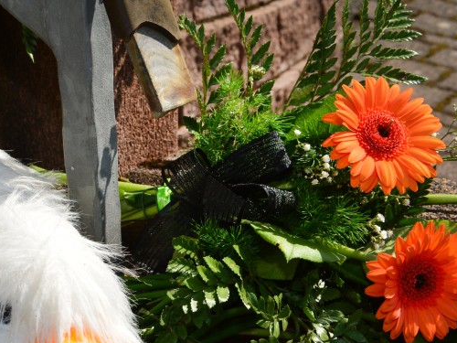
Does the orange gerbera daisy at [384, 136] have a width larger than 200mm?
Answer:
no
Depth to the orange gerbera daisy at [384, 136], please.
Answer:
1005mm
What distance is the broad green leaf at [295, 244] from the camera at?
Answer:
992mm
